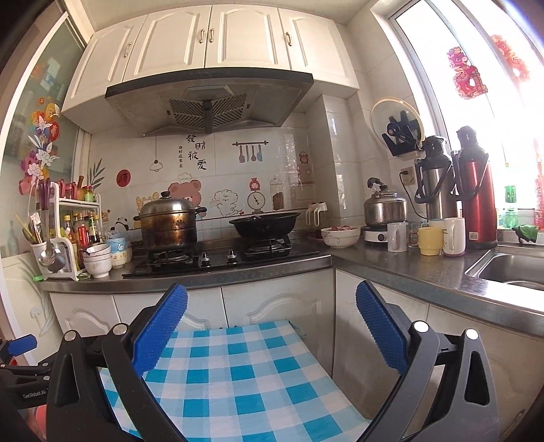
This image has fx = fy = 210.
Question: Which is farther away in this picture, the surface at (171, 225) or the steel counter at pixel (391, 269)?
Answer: The surface at (171, 225) is more distant.

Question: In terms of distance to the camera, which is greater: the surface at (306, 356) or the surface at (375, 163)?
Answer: The more distant is the surface at (375, 163).

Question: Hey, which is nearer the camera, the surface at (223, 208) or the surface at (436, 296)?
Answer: It's the surface at (436, 296).

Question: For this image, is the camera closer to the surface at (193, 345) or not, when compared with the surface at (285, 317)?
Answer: Yep

